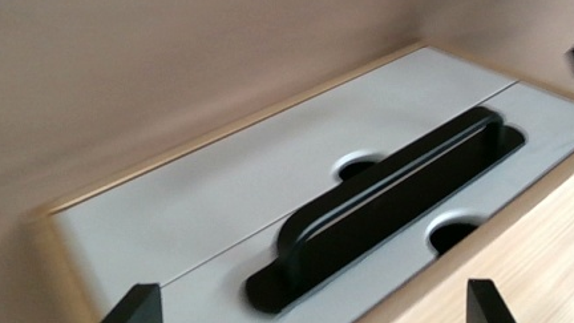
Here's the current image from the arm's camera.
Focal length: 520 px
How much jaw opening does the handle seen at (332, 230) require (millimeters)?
about 37 millimeters
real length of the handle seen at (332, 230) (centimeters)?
about 18.0 centimeters
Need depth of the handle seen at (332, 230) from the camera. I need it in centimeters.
about 27.3 centimeters
